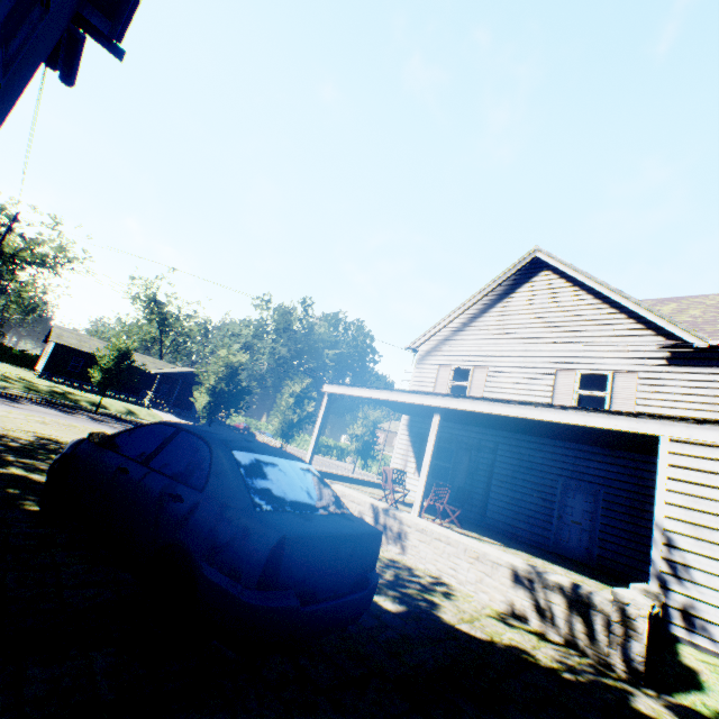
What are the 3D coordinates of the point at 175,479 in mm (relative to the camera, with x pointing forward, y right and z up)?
(3506, -1791, -1167)

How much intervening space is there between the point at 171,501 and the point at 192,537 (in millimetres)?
507

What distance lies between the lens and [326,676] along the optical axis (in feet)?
9.97

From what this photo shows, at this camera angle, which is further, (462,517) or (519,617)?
(462,517)

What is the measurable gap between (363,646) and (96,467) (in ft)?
11.8

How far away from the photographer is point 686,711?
14.1 ft

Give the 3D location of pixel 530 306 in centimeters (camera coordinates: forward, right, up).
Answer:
(1476, 703, 219)

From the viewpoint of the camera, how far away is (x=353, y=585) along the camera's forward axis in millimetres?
3377

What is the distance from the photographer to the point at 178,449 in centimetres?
383

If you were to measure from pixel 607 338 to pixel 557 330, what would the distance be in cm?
165

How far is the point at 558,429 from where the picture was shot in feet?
34.7

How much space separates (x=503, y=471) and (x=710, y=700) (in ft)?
28.3

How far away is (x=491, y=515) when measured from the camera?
12883mm

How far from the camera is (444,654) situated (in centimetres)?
399

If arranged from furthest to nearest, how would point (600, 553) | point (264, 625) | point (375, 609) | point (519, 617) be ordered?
point (600, 553) > point (519, 617) > point (375, 609) > point (264, 625)

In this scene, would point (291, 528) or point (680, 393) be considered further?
point (680, 393)

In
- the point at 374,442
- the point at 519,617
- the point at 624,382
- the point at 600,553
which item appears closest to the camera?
the point at 519,617

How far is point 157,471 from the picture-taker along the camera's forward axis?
370cm

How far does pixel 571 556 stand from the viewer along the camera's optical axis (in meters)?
11.0

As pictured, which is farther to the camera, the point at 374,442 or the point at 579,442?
the point at 374,442

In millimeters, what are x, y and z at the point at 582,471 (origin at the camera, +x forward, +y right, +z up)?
(11508, 7138, -3578)

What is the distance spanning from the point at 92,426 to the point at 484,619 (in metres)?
22.9

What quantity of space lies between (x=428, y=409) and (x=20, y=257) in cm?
3869
